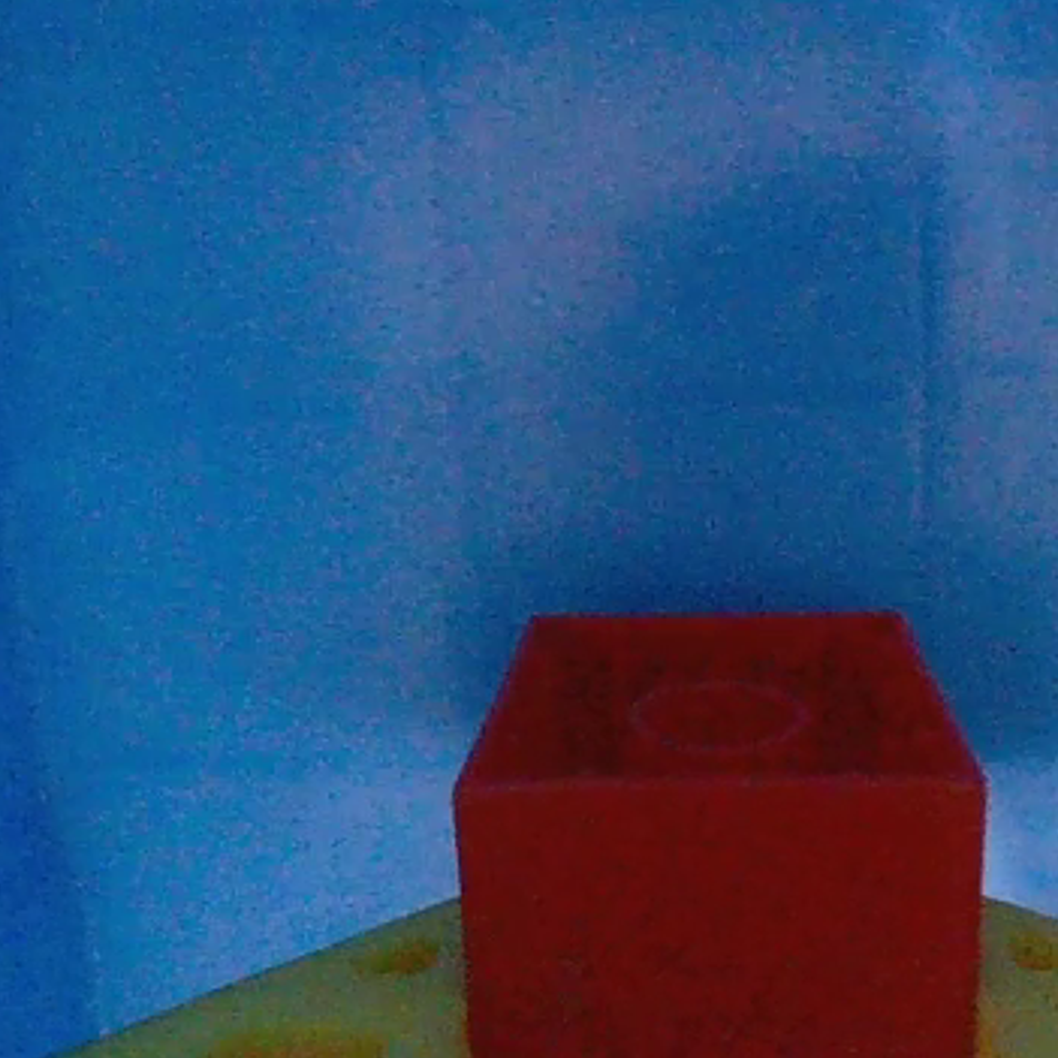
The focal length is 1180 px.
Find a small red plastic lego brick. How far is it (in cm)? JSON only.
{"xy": [718, 812], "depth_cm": 7.0}
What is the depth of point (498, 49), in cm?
9.9
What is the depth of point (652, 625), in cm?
9.8
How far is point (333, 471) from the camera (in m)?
0.11
